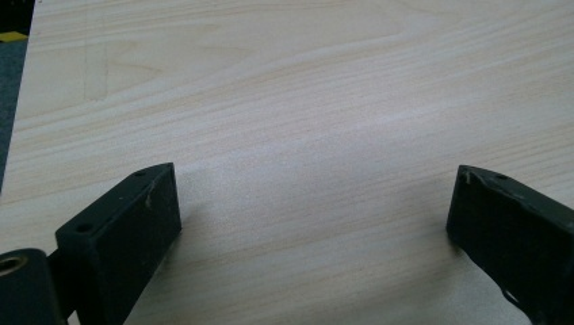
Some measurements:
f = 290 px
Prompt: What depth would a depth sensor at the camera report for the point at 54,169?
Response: about 12.0 cm

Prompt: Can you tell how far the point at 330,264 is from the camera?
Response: about 10.3 cm

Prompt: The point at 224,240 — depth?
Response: about 10.7 cm

